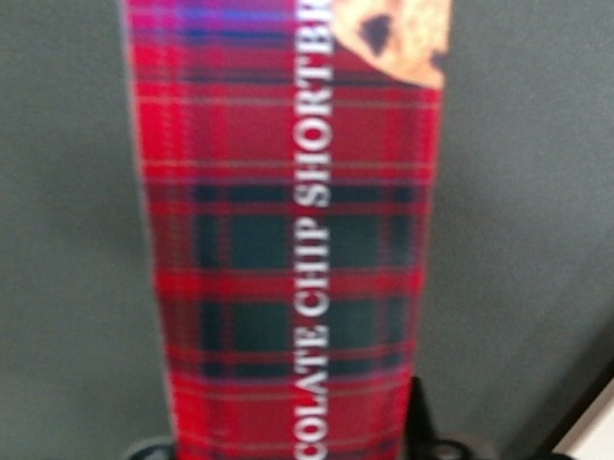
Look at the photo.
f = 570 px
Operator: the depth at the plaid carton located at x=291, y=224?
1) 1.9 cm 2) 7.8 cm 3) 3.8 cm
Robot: 2)
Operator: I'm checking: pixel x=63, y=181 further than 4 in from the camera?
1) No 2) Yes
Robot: 2)
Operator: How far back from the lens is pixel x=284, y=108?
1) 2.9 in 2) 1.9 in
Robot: 1)
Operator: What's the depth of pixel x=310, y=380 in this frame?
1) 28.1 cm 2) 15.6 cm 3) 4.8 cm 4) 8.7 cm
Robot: 4)
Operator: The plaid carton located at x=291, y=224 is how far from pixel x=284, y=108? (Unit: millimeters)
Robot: 16 mm.
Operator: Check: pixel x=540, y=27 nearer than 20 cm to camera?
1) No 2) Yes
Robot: 2)
